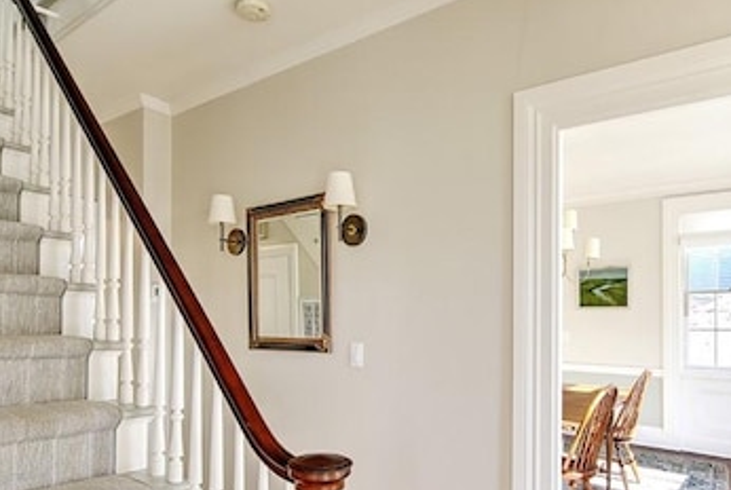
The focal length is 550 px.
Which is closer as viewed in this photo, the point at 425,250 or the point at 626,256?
the point at 425,250

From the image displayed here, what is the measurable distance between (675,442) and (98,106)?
5.35m

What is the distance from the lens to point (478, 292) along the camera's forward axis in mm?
2136

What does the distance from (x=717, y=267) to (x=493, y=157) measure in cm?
384

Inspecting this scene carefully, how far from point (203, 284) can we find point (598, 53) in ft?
7.95

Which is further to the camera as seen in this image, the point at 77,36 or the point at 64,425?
the point at 77,36

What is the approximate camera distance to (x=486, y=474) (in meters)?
2.03

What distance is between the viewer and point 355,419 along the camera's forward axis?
2.49 metres

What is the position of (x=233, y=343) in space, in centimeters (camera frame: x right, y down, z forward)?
(-74, 58, 313)

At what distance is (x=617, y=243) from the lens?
537cm

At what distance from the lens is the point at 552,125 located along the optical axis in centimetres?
201

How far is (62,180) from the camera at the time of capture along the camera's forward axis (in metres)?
2.29

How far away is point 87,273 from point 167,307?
421mm

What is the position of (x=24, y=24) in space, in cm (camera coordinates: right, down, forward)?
(-144, -91, 254)

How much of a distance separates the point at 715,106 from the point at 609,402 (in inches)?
73.3

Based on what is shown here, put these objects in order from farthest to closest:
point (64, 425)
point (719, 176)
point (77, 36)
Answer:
point (719, 176), point (77, 36), point (64, 425)

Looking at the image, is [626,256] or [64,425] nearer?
[64,425]

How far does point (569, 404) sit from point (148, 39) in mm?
3327

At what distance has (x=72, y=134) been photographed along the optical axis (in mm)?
2264

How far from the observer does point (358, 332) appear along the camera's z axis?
252cm

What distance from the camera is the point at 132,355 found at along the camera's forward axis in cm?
190

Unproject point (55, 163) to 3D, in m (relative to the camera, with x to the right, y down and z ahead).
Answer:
(-1.22, -0.30, 2.30)

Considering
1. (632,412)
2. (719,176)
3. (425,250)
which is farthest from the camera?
(719,176)
